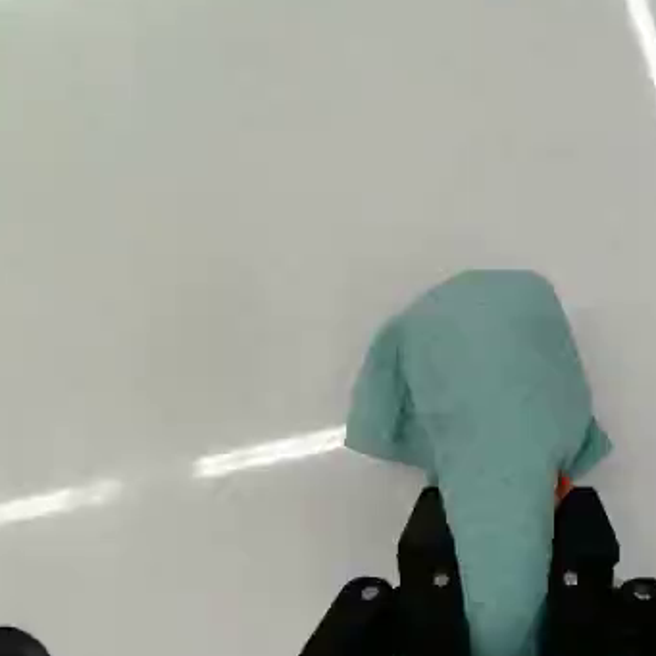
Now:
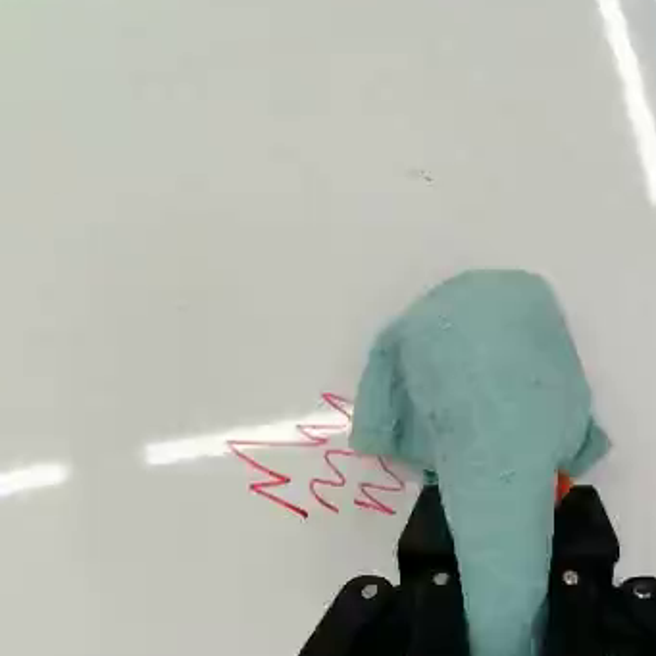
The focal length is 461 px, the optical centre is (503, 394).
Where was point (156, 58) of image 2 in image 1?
[192, 258]
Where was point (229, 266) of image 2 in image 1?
[287, 509]
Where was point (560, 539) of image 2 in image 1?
on the gripper
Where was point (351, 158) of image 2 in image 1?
hidden
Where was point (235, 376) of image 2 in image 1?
hidden
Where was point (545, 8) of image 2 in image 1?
[603, 170]
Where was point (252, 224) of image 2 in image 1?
[307, 458]
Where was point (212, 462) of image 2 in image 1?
out of view
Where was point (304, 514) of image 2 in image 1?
out of view
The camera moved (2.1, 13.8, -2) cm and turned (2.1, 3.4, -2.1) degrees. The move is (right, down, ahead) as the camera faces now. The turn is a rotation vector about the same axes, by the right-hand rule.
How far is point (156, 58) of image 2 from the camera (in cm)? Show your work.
In image 1: (192, 258)
Lens distortion: too large to triangulate
Depth by eye ≈ 29.2 cm
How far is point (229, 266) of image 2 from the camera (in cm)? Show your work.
In image 1: (287, 509)
Lens distortion: small
With the camera's turn undone = (287, 509) rotated by (-2.1, -3.4, 2.1) degrees = (246, 522)
Disparity in y = 522 − 266 = 256 px
Pixels from centre = 522 − 394 = 128 px
Depth = (focal length × move down − pixels from centre × move ahead) / disparity = (461 × 13.8 − 128 × (-2)) / 256 = (6361.8 − (-256)) / 256 = 6617.8 / 256 = 25.9 cm
